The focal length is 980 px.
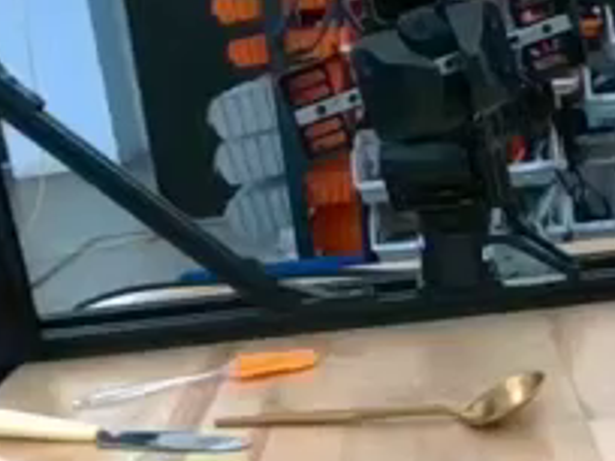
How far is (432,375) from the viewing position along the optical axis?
25.20 inches

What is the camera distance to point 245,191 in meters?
3.027

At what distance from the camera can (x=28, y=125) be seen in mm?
750

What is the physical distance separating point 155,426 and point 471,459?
8.60 inches

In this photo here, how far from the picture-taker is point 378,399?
61.3 cm

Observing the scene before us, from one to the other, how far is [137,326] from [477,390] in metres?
0.302

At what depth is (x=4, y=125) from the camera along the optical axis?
0.873 metres

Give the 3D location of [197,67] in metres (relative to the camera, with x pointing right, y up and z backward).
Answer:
(-0.478, 0.704, -4.482)

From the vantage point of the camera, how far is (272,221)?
3.007 m

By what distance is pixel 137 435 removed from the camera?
609mm

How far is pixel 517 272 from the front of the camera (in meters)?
0.776

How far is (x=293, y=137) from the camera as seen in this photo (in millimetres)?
2802

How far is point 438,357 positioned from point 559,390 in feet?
0.347

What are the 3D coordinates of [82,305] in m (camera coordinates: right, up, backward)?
(-0.197, -0.069, -0.875)

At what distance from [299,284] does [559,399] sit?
0.304 m

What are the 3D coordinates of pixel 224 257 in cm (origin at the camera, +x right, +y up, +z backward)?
(-6.3, -2.3, -76.4)

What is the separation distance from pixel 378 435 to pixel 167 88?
13.476ft
